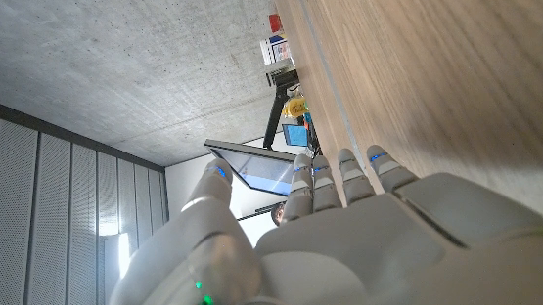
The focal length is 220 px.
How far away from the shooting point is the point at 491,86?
3.91 inches

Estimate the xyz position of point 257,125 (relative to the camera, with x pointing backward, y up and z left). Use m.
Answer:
(-2.249, 0.255, 0.140)

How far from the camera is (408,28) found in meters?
0.14

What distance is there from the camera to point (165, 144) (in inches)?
82.53

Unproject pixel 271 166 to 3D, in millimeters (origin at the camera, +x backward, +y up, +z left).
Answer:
(-785, -48, -1)

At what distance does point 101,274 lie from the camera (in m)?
1.51

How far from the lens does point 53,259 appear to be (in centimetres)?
126.8

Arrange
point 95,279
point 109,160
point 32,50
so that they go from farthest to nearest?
1. point 109,160
2. point 95,279
3. point 32,50

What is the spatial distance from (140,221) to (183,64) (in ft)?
4.75

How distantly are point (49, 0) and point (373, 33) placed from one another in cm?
123.0

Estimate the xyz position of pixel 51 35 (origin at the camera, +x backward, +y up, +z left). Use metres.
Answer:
(-0.963, 0.470, 0.964)

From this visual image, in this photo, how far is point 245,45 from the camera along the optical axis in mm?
1274

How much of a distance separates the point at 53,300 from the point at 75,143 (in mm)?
932

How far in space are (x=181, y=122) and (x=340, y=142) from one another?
1.72 metres

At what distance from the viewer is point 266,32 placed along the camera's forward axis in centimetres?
123.0

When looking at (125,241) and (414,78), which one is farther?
(125,241)

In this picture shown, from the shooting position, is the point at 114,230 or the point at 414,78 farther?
the point at 114,230

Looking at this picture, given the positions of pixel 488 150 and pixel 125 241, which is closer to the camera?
pixel 488 150

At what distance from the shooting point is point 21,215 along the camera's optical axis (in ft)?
3.88

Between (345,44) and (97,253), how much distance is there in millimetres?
1979

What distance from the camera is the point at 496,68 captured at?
0.10 m

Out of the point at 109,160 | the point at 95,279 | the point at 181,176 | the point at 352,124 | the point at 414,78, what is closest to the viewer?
the point at 414,78

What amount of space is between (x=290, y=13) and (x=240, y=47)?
81.8cm
